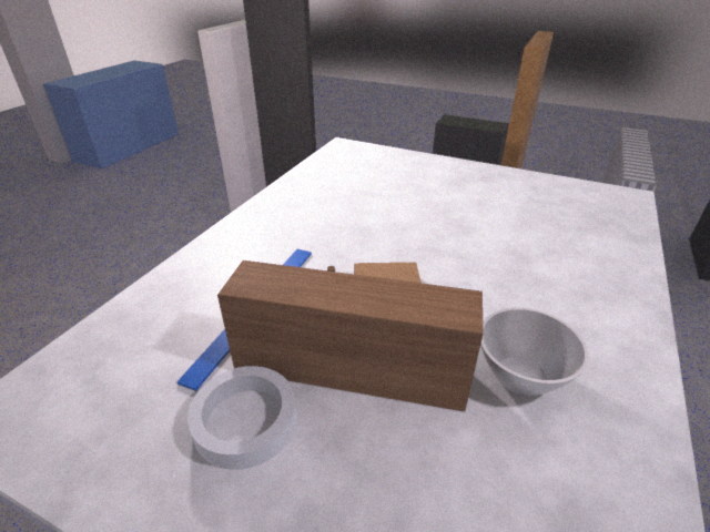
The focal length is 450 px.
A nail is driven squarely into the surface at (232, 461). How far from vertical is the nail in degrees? 90
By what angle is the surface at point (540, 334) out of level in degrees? 64
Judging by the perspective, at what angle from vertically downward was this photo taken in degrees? 54
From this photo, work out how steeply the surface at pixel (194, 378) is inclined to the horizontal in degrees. 1
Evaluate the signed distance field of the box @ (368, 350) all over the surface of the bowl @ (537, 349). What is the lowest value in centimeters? 0.6
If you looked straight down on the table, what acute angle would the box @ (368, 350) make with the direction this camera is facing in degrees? 78
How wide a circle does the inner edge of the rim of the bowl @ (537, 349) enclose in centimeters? 10.0
